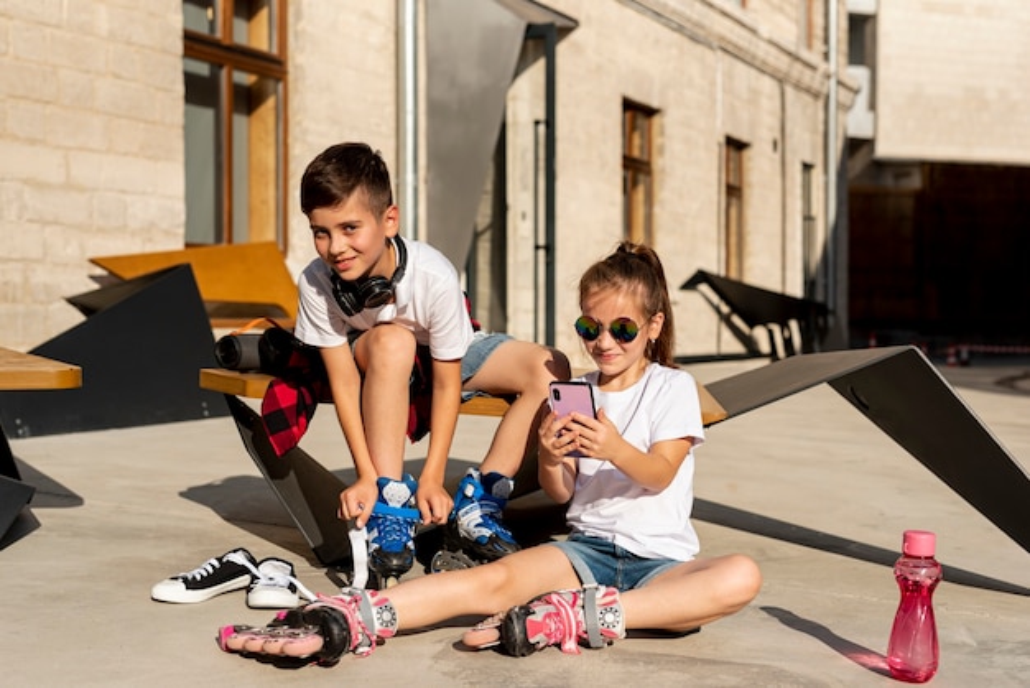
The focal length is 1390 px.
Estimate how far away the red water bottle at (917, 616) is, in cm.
254.5
